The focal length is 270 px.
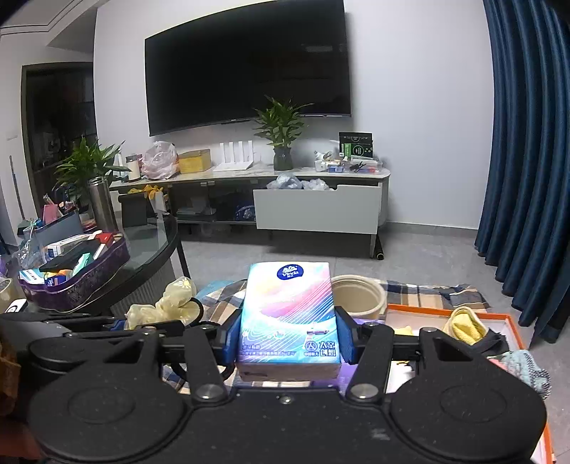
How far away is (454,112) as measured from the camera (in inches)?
48.40

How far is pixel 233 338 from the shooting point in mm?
107

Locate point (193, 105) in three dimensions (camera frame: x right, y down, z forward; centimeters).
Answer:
(-63.6, -98.0, 153.3)

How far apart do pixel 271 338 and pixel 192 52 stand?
1960mm

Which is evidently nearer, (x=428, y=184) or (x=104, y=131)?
(x=428, y=184)

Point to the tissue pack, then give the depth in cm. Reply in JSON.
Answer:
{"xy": [287, 314], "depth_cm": 12.6}

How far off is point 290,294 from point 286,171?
4.392 ft

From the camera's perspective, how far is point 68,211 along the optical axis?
1.943 ft

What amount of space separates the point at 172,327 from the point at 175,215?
5.191 feet

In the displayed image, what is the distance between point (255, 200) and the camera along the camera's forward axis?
1.30 metres

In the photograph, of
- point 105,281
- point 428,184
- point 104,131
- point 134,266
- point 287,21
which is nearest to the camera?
point 105,281

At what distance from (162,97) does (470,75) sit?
6.866 feet

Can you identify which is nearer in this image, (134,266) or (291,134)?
(134,266)

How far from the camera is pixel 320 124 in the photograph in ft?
4.91

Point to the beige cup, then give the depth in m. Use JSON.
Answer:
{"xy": [360, 296], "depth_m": 0.372}

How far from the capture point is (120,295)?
475mm

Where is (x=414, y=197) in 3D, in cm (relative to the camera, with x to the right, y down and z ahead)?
(83.7, -34.3, 157.3)

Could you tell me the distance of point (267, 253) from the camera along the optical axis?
1523mm

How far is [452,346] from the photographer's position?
7.1cm
